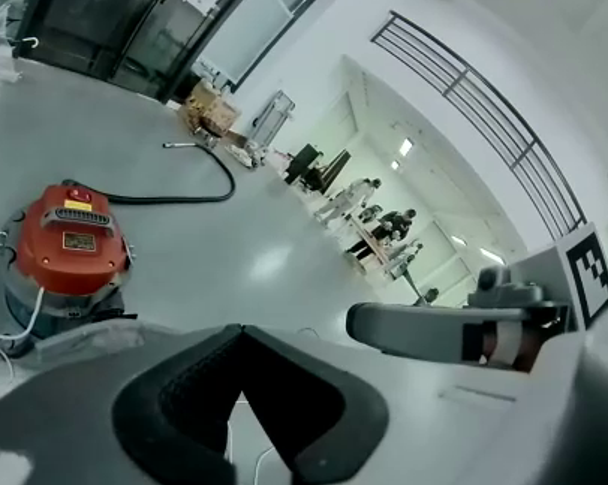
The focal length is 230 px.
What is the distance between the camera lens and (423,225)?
8.593 m

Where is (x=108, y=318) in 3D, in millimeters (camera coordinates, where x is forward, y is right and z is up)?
(309, -346, -153)

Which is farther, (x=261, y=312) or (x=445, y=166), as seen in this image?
(x=445, y=166)

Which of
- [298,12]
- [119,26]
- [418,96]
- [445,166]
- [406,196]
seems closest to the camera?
[119,26]

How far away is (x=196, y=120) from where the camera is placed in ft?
7.172

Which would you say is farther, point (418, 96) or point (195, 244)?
point (418, 96)

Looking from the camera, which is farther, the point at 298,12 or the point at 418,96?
the point at 418,96

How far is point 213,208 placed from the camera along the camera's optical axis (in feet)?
5.120

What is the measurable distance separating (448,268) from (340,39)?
28.788 ft

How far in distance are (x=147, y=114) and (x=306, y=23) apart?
2.504 meters

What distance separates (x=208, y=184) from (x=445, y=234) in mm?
9208

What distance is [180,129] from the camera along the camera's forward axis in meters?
1.972

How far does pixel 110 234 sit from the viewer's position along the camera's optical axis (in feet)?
1.127

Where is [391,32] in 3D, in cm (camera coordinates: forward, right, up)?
(320.1, 186.8, 369.2)

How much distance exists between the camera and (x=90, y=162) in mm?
801

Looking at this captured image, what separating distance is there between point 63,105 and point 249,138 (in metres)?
2.814

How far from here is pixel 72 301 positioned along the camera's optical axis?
279 mm

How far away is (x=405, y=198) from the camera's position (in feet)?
27.041

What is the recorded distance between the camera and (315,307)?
1919 mm

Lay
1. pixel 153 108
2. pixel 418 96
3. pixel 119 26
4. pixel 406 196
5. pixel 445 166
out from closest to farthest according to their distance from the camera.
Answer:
pixel 119 26, pixel 153 108, pixel 418 96, pixel 445 166, pixel 406 196

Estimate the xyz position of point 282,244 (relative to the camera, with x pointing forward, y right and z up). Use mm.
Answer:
(2189, -205, -23)

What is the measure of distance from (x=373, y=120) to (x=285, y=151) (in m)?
3.113

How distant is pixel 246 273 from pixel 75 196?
1152mm
